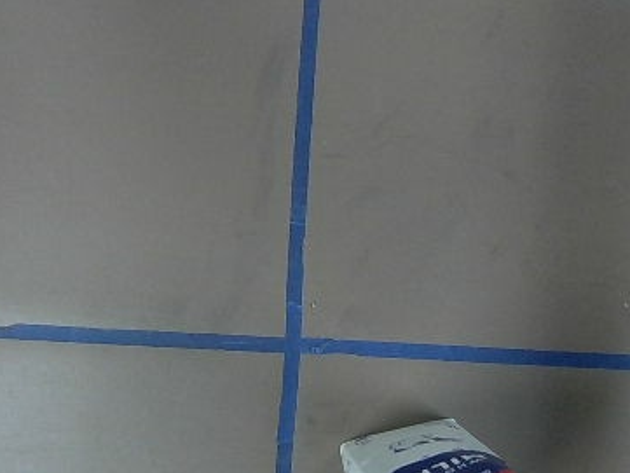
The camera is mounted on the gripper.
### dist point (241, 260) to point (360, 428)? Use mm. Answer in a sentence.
The real-world distance between point (241, 260) and point (360, 428) is approximately 131 millimeters.

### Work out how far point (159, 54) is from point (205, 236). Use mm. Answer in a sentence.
The distance separating point (159, 54) and point (205, 236) is roughly 114 millimeters.

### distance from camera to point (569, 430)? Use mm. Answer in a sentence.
From the viewpoint of this photo, point (569, 430) is 525 millimeters away.

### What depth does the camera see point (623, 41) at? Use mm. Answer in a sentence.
Point (623, 41) lies at roughly 529 millimeters from the camera.

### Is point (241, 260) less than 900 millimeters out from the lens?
Yes.

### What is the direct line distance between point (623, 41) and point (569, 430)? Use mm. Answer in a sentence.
The Euclidean distance from point (623, 41) to point (569, 430) measures 247 millimeters.

